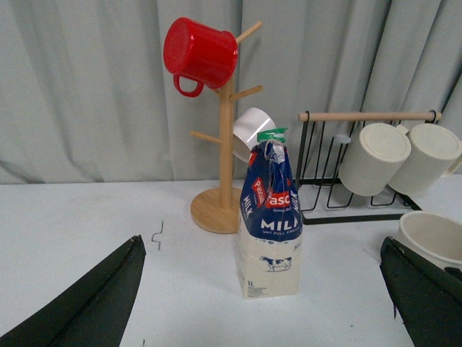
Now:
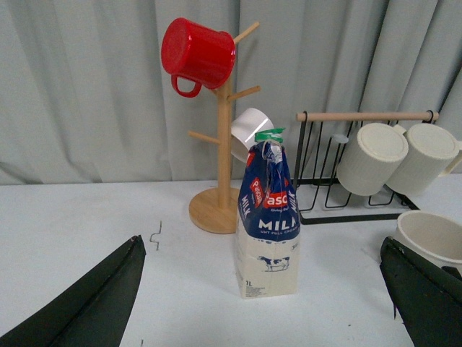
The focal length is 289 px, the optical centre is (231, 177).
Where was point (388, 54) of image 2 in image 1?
[390, 54]
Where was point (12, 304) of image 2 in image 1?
[14, 303]
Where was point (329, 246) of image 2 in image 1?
[331, 247]
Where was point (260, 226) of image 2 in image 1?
[263, 226]
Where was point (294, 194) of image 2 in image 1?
[296, 194]
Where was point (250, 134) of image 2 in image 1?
[252, 133]
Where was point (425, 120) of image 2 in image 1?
[428, 120]
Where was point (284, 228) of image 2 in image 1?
[286, 228]
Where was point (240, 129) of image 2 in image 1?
[242, 129]
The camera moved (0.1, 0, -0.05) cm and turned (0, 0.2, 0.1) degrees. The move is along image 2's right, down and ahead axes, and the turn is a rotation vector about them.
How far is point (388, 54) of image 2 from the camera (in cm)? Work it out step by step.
Same point in image 1: (390, 54)
Lens distortion: small
Without the rotation = (390, 54) rotated by (0, -0.2, -0.1) degrees = (388, 54)
Parallax in x = 388 - 388 = 0 px, too small to triangulate
Estimated depth ≈ 47.9 cm
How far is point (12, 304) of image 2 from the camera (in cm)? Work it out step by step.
Same point in image 1: (14, 303)
Lens distortion: small
Without the rotation = (14, 303) rotated by (0, -0.2, -0.1) degrees = (13, 304)
Parallax in x = 13 - 12 = 1 px, too small to triangulate
Estimated depth ≈ 35.9 cm
